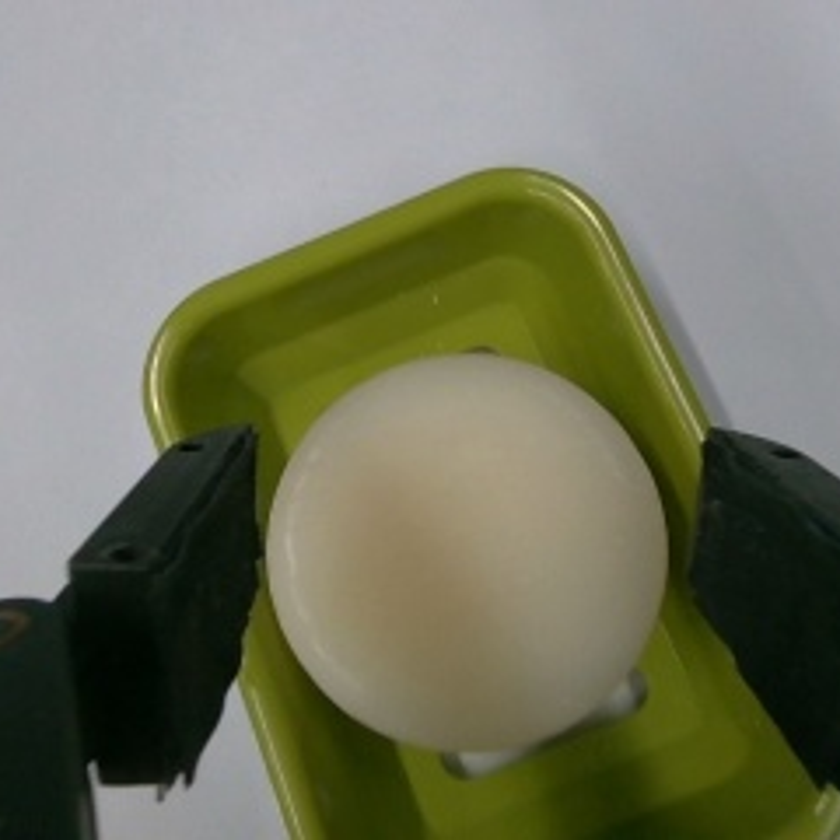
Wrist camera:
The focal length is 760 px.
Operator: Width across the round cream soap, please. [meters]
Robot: 0.053 m.
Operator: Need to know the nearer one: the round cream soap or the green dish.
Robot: The round cream soap.
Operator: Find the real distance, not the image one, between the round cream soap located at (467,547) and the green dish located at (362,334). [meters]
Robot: 0.075 m.
